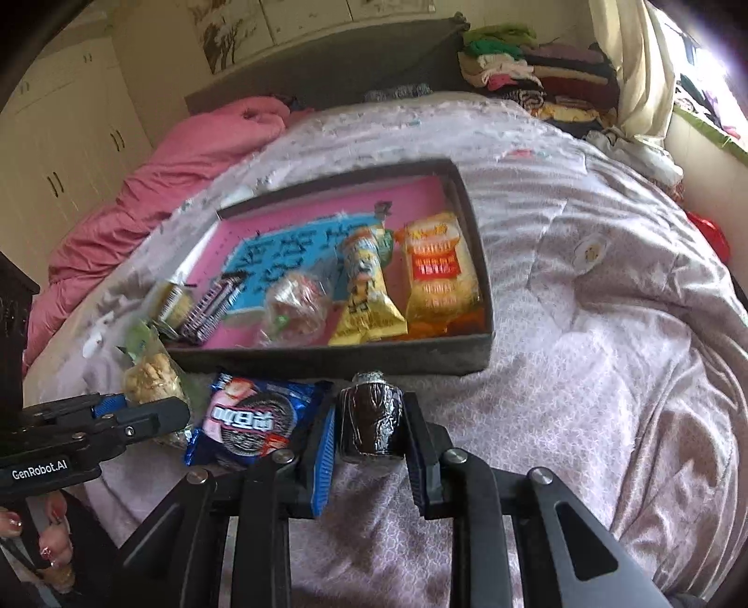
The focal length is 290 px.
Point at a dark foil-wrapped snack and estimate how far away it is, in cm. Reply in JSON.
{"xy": [370, 406], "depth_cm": 10.2}
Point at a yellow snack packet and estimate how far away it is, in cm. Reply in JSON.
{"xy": [442, 277], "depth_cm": 14.6}
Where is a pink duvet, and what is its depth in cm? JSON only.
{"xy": [211, 142], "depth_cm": 59.3}
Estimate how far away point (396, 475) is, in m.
0.114
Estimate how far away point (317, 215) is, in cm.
28.2
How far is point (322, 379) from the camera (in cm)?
15.2
